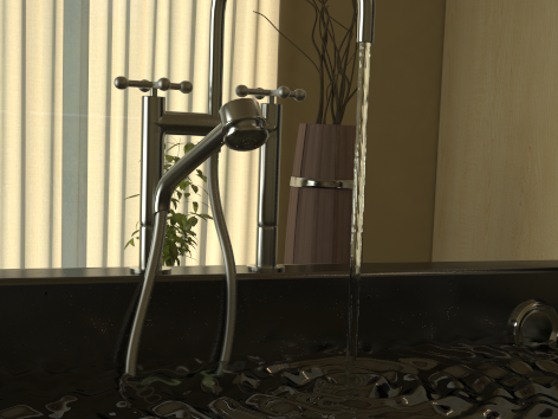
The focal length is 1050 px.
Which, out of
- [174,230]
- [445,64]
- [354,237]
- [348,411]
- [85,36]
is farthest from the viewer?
[445,64]

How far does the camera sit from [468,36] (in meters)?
3.89

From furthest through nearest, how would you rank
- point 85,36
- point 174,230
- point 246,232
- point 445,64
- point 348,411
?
point 445,64
point 246,232
point 85,36
point 174,230
point 348,411

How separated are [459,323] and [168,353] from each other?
446mm

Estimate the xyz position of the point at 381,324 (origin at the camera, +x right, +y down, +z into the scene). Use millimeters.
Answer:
(146, 164, 1482)

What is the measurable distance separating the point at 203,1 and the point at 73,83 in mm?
524

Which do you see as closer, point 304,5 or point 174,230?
point 174,230

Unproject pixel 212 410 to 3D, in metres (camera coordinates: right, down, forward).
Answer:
(-0.07, 0.22, 1.14)

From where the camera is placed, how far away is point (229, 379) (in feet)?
4.14

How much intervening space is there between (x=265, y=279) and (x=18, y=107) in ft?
7.23

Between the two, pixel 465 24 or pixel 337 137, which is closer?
pixel 337 137

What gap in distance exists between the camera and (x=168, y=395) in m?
1.18

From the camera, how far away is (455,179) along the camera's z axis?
3.96 m

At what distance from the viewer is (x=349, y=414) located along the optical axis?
1122mm

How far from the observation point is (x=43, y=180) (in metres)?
3.46

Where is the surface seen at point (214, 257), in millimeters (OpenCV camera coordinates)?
(-225, 170, 3716)

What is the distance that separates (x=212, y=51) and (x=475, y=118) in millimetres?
2581

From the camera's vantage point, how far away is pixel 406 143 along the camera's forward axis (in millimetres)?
4022

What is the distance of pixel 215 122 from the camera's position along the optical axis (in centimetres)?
139

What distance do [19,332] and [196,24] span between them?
8.03 feet

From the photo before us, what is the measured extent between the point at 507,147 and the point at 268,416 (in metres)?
2.71

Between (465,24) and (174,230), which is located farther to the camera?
(465,24)

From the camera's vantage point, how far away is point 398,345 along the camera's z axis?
4.91ft
